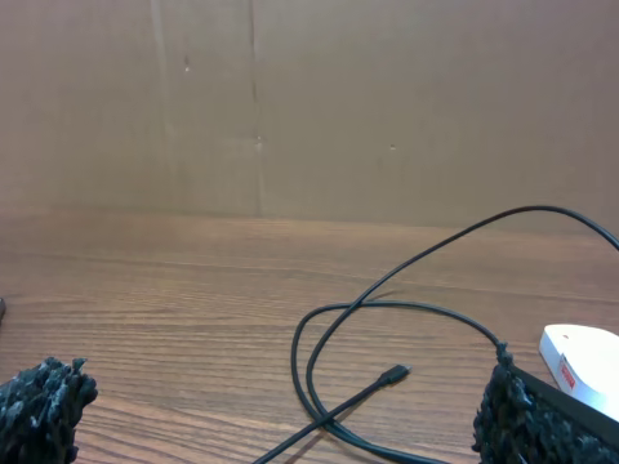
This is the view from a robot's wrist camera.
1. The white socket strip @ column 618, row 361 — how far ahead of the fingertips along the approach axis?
Roughly 14.9 cm.
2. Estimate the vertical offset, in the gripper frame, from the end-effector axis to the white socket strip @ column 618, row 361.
Down by 12.7 cm.
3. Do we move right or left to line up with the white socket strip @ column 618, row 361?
Right.
